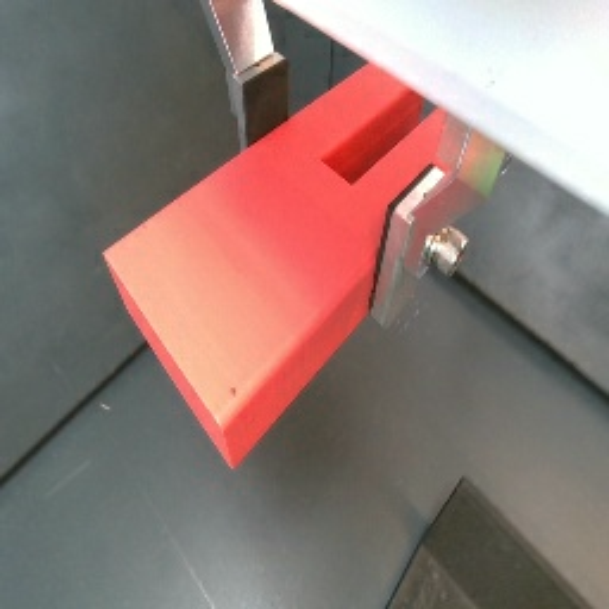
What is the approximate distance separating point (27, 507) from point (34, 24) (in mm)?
228

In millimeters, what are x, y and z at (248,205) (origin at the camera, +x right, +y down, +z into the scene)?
(-18, -28, 136)

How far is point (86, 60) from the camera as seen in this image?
0.245m

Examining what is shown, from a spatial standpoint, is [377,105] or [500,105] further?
[377,105]

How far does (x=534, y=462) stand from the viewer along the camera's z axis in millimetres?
244

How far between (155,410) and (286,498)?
0.103 metres

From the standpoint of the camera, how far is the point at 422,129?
6.28 inches

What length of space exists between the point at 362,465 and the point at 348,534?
0.034 meters

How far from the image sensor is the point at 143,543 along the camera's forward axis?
0.736ft

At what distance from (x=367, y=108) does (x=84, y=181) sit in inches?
7.60

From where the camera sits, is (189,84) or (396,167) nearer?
(396,167)

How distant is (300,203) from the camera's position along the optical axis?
137 mm

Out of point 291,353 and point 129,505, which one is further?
point 129,505

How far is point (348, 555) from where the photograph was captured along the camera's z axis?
222mm

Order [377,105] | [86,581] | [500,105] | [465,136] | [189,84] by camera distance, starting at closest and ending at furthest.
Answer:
1. [500,105]
2. [465,136]
3. [377,105]
4. [86,581]
5. [189,84]

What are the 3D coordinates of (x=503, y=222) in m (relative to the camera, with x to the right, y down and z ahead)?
(0.158, -0.049, 0.283)

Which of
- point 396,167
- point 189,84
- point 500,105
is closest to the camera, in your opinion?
point 500,105

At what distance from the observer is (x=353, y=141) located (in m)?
0.161

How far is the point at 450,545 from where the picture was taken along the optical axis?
0.684 feet

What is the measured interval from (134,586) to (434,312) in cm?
24.9

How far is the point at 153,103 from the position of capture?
269 millimetres

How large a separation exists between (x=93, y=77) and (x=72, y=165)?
47 millimetres

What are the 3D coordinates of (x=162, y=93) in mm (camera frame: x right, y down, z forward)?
(-99, -117, 272)
